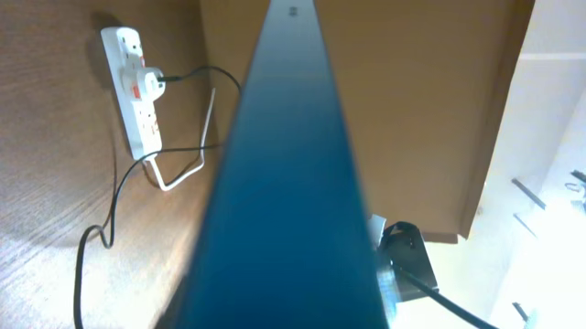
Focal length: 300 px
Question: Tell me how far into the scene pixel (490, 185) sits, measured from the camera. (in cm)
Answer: Pixel (490, 185) sits about 243.9 cm away.

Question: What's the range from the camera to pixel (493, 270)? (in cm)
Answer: About 280.1 cm from the camera.

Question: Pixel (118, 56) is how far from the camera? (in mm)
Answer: The camera is 430 mm from pixel (118, 56).

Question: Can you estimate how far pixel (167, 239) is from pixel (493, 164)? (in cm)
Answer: Somewhere around 254.3 cm.

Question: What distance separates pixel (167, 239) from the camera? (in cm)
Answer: Estimated at 61.5 cm.

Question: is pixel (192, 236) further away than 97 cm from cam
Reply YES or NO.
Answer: NO

